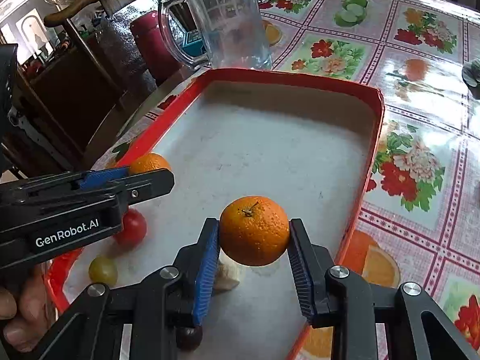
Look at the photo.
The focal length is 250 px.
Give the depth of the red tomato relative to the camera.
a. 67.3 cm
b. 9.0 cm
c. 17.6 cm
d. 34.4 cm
c
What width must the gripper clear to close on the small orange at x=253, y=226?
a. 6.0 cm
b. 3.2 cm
b
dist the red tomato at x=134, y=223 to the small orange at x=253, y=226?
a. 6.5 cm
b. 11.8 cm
b
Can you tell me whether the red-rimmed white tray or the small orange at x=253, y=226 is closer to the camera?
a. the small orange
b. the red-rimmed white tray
a
